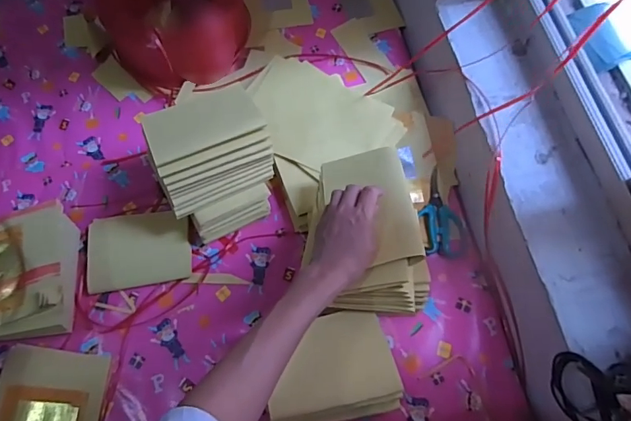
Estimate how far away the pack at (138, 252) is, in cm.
74.0
